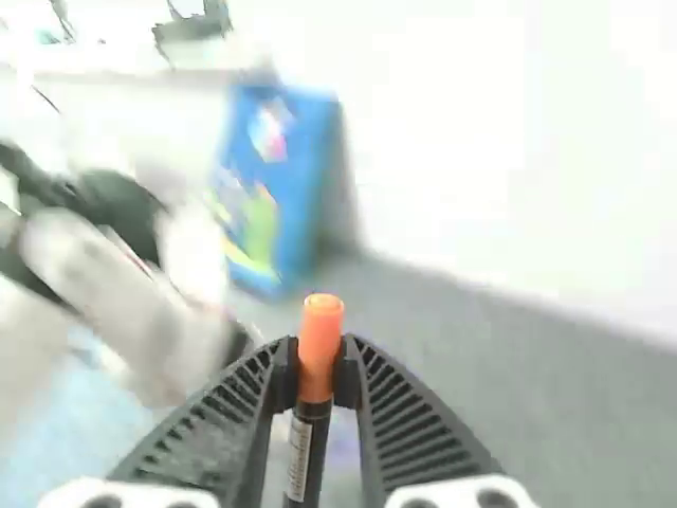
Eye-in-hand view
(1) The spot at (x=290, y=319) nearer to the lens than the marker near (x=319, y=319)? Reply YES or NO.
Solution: NO.
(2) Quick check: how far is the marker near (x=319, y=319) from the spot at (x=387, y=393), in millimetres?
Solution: ~26 mm.
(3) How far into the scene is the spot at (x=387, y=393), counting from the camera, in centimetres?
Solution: ~10.9 cm.
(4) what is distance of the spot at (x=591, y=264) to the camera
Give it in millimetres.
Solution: ~506 mm.
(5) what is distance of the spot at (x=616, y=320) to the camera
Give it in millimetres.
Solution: ~485 mm.
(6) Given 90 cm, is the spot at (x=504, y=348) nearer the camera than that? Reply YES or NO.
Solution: YES.
